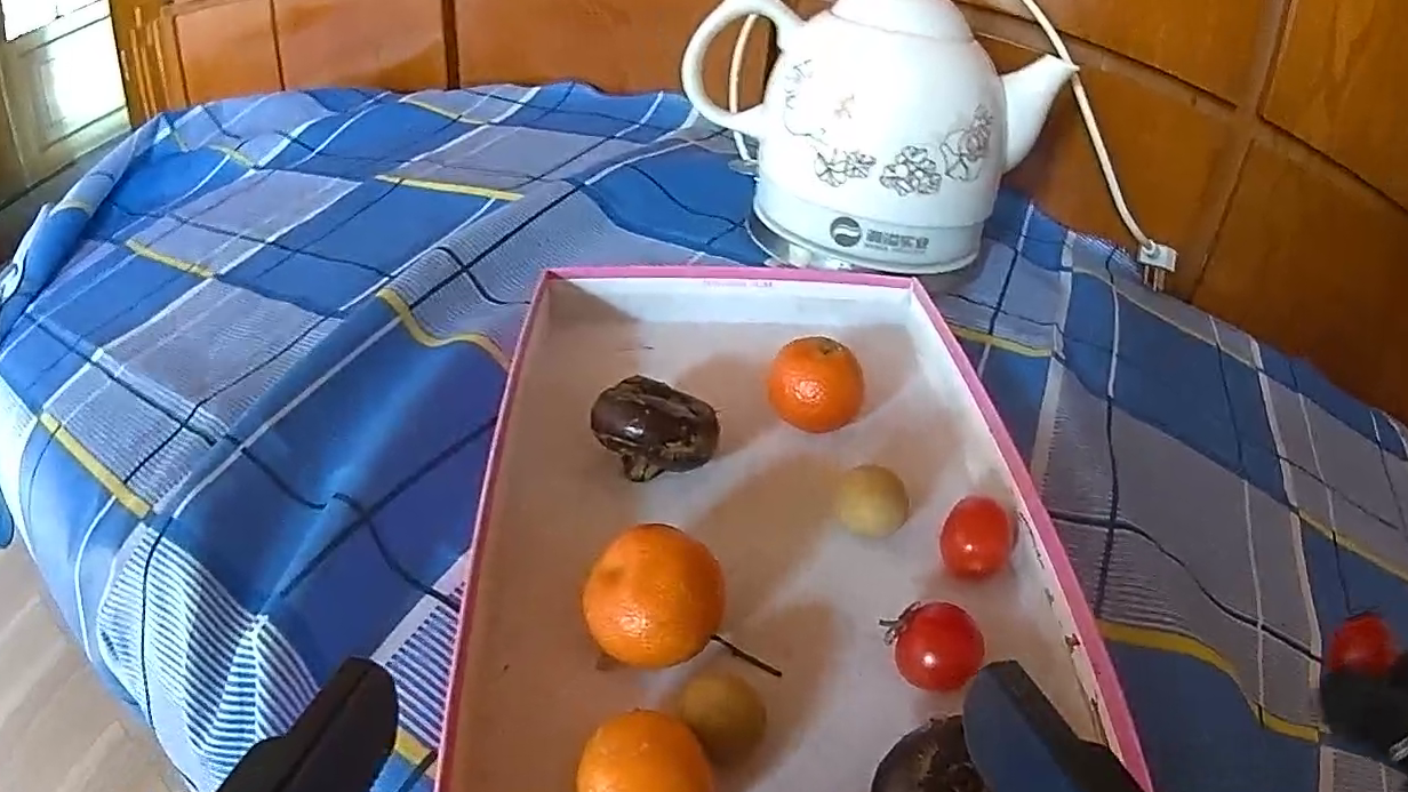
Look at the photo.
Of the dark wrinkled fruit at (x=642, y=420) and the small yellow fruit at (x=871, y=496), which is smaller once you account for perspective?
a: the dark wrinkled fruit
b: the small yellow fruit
b: the small yellow fruit

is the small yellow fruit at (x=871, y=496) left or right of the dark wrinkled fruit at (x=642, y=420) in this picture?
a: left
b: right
b: right

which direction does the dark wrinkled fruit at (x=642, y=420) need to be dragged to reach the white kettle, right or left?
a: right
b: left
a: right

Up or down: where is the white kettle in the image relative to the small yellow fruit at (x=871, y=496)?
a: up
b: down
a: up

